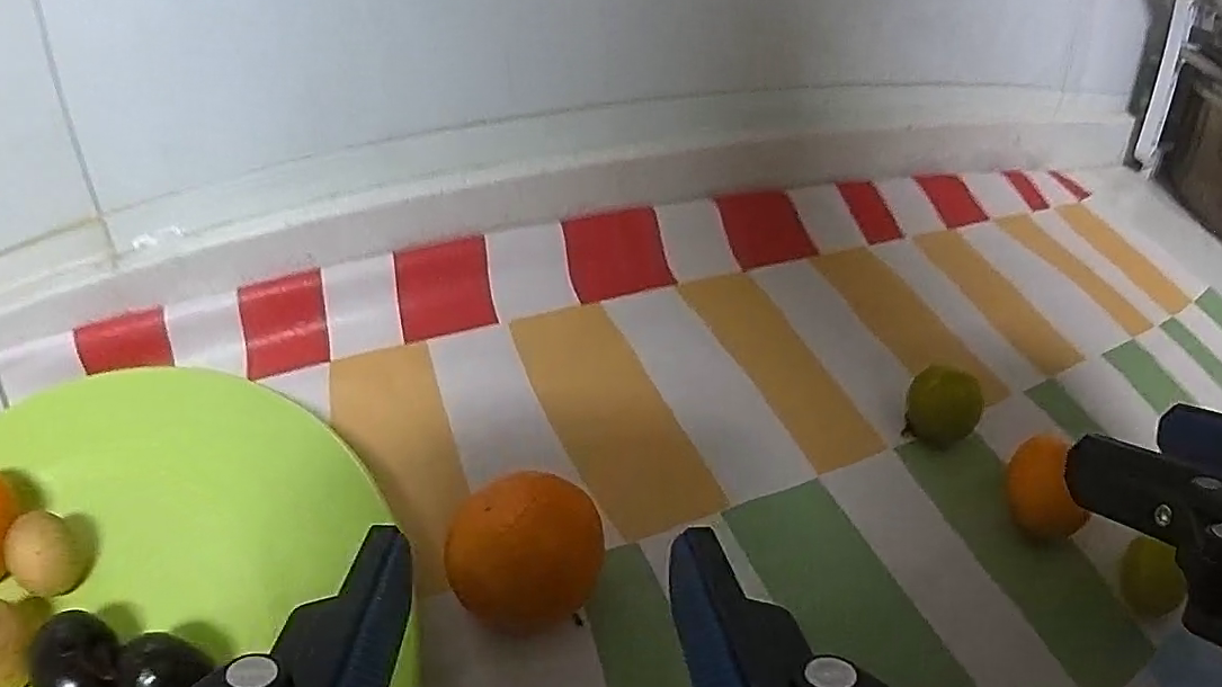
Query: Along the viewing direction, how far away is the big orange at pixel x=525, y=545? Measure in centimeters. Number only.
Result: 15.5
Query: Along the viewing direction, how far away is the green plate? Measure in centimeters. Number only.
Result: 18.7
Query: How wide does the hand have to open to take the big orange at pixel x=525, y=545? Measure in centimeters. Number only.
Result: 3.7
